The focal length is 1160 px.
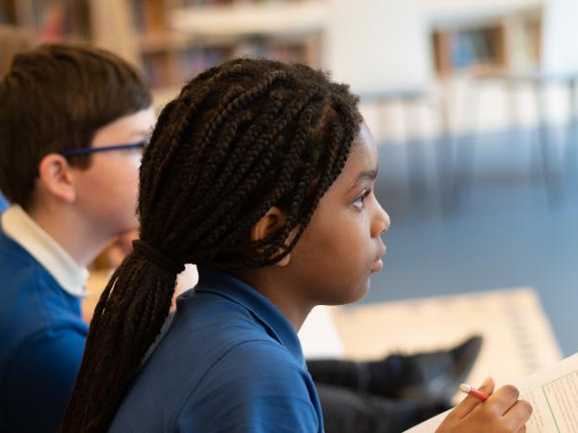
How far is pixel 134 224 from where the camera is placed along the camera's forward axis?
1.61 m

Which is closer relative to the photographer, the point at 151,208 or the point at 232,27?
the point at 151,208

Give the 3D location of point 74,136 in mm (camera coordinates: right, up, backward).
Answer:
(-295, 111, -1607)

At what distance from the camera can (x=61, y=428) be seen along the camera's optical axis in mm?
1149

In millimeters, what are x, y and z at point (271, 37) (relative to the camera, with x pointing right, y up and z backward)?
(-85, 866, -5581)

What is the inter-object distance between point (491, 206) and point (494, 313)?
1585 millimetres

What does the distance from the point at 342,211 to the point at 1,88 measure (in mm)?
767

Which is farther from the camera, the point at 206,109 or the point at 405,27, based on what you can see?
the point at 405,27

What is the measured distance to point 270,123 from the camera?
1.04 metres

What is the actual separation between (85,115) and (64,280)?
0.24 meters

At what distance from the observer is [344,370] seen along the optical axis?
2136 mm

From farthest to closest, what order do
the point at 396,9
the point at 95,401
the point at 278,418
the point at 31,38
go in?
the point at 396,9
the point at 31,38
the point at 95,401
the point at 278,418

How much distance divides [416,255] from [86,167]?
8.97 feet

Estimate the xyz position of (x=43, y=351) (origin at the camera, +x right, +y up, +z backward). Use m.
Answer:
(-0.29, -0.16, -1.38)

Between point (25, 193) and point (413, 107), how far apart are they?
580 centimetres

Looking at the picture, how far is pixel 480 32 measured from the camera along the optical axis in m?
7.28

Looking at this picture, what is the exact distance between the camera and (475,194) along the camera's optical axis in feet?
17.2

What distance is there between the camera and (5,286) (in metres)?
1.46

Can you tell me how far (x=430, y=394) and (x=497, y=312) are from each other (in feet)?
4.00

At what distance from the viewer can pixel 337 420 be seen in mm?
1963

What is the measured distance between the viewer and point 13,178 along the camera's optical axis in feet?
5.40

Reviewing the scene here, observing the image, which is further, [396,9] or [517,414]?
[396,9]

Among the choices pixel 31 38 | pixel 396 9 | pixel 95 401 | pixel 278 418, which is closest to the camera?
pixel 278 418
